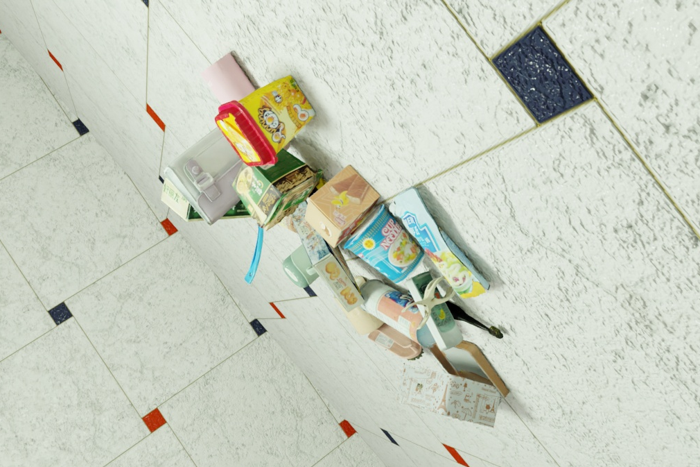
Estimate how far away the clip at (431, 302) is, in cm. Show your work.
Edge pixels: (416, 327), (453, 291)
Actual span across the view ≈ 8.5 cm
Span in the image = √((453 − 416)² + (327 − 291)²) = 52 px
Focal length ≈ 640 px
Depth = focal length × actual span ÷ span in the image = 640 × 8.5 ÷ 52 = 104.6 cm
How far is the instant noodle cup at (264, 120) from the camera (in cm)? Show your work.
Edge pixels: (231, 145), (305, 96)
Actual span across the view ≈ 14.3 cm
Span in the image = √((305 − 231)² + (145 − 96)²) = 89 px
Depth = focal length × actual span ÷ span in the image = 640 × 14.3 ÷ 89 = 102.8 cm
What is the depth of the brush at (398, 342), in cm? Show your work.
Edge pixels: (375, 330), (419, 357)
Actual span across the view ≈ 11.6 cm
Span in the image = √((419 − 375)² + (357 − 330)²) = 52 px
Depth = focal length × actual span ÷ span in the image = 640 × 11.6 ÷ 52 = 142.8 cm
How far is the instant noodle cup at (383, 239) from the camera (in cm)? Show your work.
Edge pixels: (360, 224), (413, 270)
Actual span across the view ≈ 11.6 cm
Span in the image = √((413 − 360)² + (270 − 224)²) = 70 px
Depth = focal length × actual span ÷ span in the image = 640 × 11.6 ÷ 70 = 106.1 cm
